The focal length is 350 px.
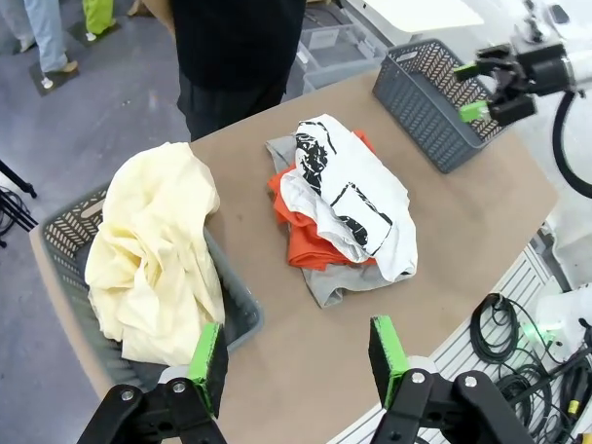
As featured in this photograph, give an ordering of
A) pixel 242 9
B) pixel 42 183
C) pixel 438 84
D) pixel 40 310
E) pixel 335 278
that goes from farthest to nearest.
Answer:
pixel 42 183 > pixel 40 310 > pixel 438 84 > pixel 242 9 > pixel 335 278

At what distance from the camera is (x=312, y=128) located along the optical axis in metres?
0.54

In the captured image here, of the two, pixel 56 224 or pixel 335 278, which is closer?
pixel 56 224

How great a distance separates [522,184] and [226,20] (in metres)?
0.84

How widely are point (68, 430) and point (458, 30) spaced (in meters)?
2.88

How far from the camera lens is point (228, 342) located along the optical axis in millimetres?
530

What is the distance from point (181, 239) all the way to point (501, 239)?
2.247ft

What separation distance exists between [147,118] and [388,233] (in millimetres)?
1560

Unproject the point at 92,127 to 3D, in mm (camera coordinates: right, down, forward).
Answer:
(-1076, -500, 1594)

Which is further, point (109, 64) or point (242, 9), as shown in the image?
point (109, 64)

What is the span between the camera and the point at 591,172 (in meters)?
1.41

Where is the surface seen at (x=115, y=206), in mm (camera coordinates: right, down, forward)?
(-265, -22, 471)

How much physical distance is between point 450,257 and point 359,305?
0.23 m

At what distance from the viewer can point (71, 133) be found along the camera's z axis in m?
1.56

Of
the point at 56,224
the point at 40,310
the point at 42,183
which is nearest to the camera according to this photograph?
the point at 56,224

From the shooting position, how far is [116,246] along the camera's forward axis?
0.42 metres

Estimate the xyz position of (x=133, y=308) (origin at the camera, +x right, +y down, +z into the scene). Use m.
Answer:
(-0.215, 0.114, 0.423)

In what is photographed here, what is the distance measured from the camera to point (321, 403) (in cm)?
52.2

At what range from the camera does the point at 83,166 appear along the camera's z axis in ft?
4.93

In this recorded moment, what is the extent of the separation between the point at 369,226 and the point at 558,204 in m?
1.84

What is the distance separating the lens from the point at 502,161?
0.82m

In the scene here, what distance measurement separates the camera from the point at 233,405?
0.50 metres

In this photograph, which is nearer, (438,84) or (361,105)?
(361,105)
